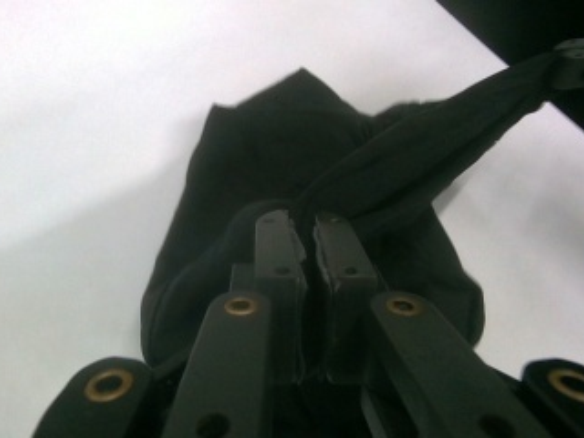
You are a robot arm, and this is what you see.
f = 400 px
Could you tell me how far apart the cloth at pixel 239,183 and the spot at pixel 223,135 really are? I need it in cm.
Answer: 3.6 centimeters
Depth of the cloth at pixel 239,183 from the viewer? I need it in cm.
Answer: 25.0 centimeters
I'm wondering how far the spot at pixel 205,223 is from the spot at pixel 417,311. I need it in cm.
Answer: 17.1 centimeters
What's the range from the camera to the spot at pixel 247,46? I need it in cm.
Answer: 32.6 centimeters
